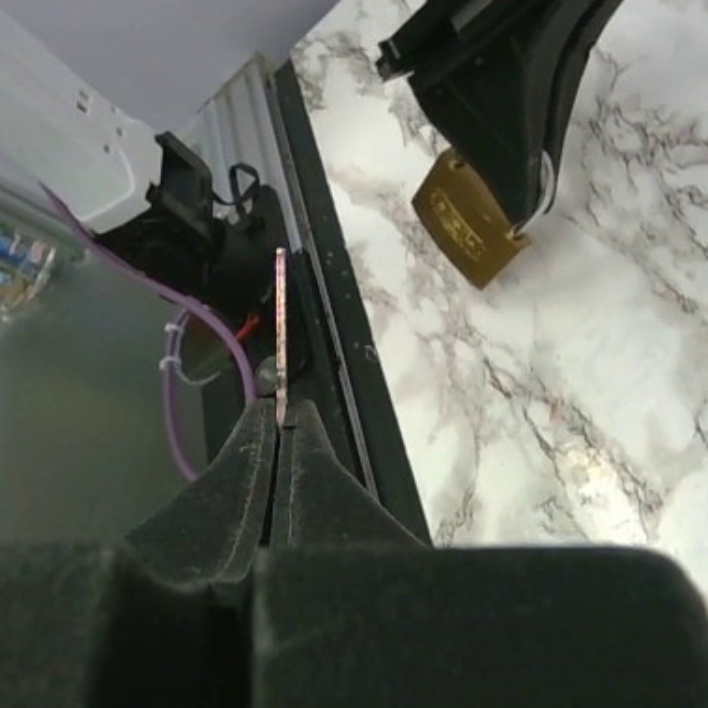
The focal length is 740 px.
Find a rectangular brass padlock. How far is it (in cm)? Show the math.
Pixel: (456, 208)
Endpoints: (429, 173), (504, 267)
Span in the image = sqrt((504 - 429)^2 + (267 - 173)^2) = 120 px
Actual span: about 6.4 cm
Distance from the camera = focal length * actual span / span in the image = 740 * 6.4 / 120 = 39.5 cm
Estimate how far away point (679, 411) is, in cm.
33.3
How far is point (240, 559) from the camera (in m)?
0.075
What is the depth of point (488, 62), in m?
0.309
